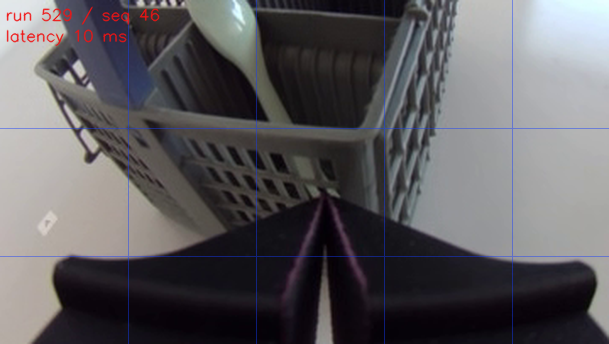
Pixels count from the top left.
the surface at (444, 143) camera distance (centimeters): 21.7
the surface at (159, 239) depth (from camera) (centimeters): 21.7
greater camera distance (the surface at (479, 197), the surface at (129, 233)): surface at (129, 233)
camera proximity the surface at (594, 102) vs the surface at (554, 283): surface at (554, 283)
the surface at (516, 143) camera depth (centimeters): 20.6
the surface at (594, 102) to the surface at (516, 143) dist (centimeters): 7.6
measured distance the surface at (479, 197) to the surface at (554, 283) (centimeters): 16.9
